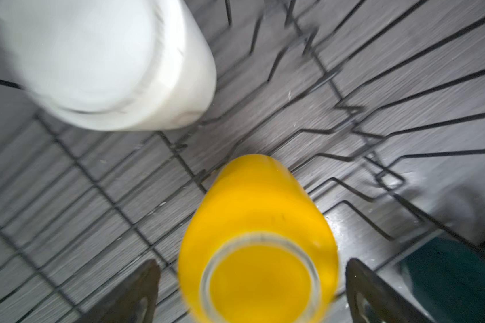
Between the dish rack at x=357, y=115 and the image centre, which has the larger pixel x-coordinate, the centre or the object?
the object
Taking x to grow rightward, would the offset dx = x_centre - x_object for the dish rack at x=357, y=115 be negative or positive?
negative
